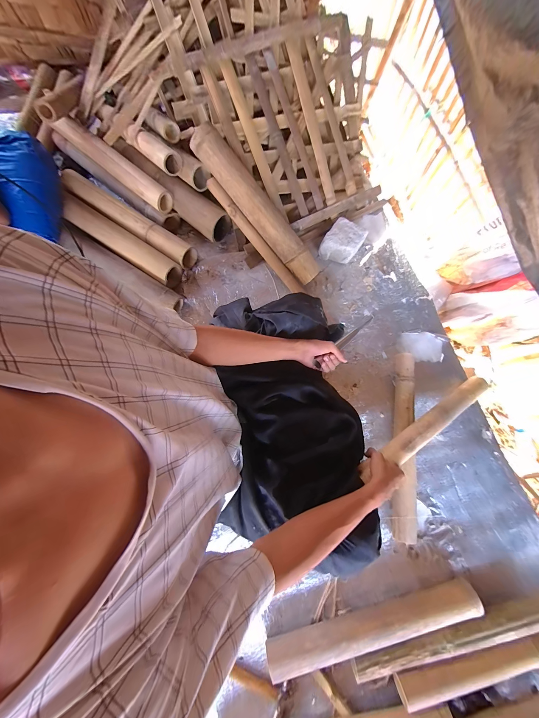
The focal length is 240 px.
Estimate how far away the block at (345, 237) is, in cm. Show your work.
Edge pixels: (353, 222), (329, 260)
Real size ≈ 16.1 cm
Apparent size = sqrt((353 - 329)^2 + (260 - 222)^2) = 45 px
Distance = focal length * real size / apparent size = 240 * 16.1 / 45 = 85.9 cm
